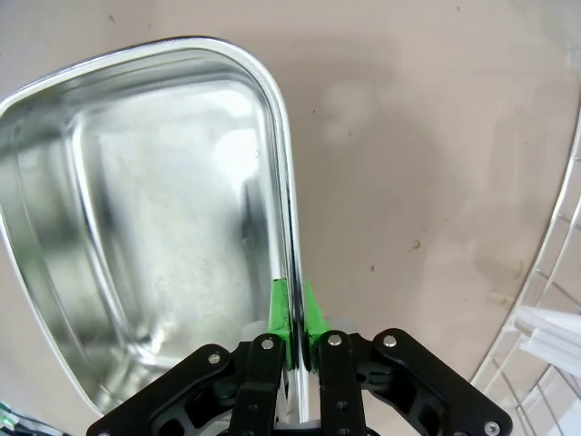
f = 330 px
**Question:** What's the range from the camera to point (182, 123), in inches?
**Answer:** 5.6 inches

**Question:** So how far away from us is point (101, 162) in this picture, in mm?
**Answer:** 151 millimeters

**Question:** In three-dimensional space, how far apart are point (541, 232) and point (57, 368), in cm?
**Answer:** 37.7 centimeters

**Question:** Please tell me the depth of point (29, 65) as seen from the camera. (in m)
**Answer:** 0.126 meters

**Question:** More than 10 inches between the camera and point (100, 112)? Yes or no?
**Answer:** No

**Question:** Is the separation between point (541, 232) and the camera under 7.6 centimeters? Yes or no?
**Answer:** No

